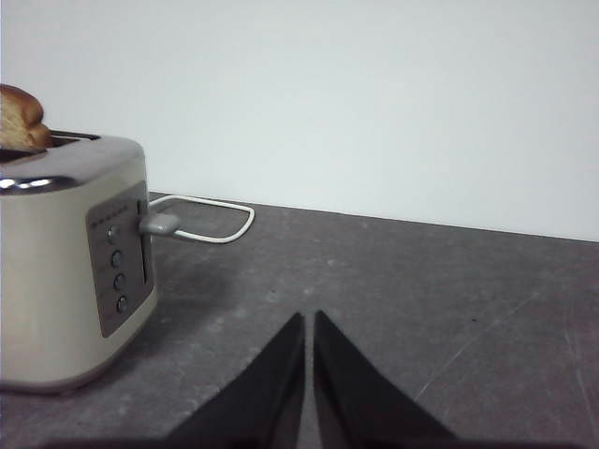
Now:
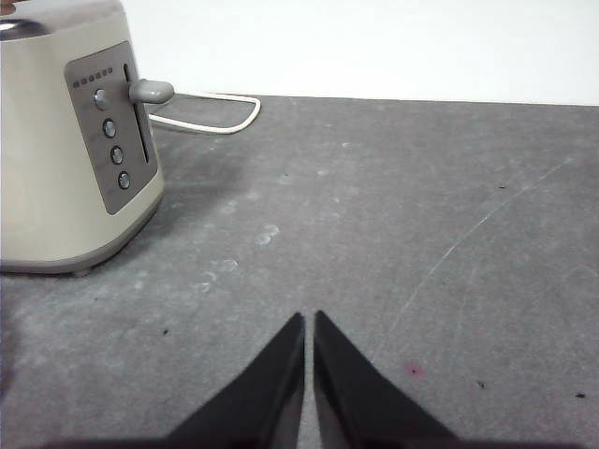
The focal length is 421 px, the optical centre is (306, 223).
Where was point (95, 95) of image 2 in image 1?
[109, 232]
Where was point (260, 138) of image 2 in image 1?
[251, 250]
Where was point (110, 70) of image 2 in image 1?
[125, 208]
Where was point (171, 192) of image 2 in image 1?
[162, 305]
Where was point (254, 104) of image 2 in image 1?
[248, 213]
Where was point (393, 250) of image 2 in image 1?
hidden
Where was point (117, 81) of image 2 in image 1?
[130, 216]
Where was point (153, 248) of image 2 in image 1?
[138, 368]
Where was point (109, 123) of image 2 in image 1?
[116, 254]
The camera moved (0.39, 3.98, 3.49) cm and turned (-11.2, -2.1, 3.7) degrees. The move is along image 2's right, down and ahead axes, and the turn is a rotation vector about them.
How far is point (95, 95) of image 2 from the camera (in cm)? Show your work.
Match in image 1: (109, 232)
Lens distortion: small
Without the rotation = (109, 232) rotated by (11.2, 2.1, -3.7) degrees = (124, 162)
Disparity in y = 162 − 95 = 67 px
Pixels from centre = 162 − 223 = -61 px
Depth = (focal length × move down − pixels from centre × move ahead) ÷ disparity = (421 × 3.98 − (-61) × 3.49) ÷ 67 = (1675.58 − (-212.89)) ÷ 67 = 1888.47 ÷ 67 = 28.2 cm
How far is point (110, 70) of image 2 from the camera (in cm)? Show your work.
Match in image 1: (125, 208)
Lens distortion: small
Without the rotation = (125, 208) rotated by (11.2, 2.1, -3.7) degrees = (136, 136)
Disparity in y = 136 − 70 = 66 px
Pixels from centre = 136 − 223 = -87 px
Depth = (focal length × move down − pixels from centre × move ahead) ÷ disparity = (421 × 3.98 − (-87) × 3.49) ÷ 66 = (1675.58 − (-303.63)) ÷ 66 = 1979.21 ÷ 66 = 30.0 cm
